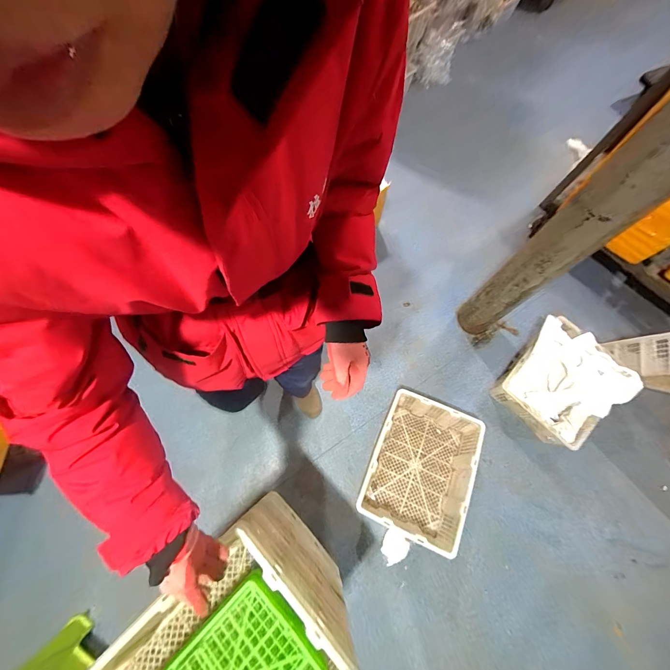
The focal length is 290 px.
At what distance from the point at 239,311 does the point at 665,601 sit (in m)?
1.80

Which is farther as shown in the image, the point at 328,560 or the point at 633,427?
the point at 633,427

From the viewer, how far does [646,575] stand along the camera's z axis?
1.10 metres

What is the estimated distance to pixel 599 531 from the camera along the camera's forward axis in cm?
113.4

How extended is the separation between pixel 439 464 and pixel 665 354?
0.98m

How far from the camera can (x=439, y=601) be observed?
1.05m

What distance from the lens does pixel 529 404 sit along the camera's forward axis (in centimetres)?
116.1

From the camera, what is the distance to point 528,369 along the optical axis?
1209 mm

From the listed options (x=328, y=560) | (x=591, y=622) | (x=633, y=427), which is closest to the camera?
(x=328, y=560)

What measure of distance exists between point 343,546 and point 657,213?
6.077 feet

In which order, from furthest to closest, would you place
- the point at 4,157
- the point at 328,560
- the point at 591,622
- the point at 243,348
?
the point at 591,622
the point at 328,560
the point at 243,348
the point at 4,157

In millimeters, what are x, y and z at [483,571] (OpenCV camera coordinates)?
(548, 874, 1083)

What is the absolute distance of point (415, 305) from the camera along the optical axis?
152.5 cm

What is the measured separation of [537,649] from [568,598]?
0.682 ft

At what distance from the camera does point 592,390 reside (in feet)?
3.73

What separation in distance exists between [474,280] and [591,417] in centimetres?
79.0

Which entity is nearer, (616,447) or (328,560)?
(328,560)

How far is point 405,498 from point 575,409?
743 millimetres

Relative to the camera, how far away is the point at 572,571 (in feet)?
3.58

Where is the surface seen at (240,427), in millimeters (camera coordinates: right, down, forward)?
(-404, 396, 1252)

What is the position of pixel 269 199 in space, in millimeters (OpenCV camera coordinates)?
(-49, -103, 222)

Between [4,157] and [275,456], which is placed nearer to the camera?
[4,157]

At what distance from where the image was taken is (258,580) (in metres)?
0.54
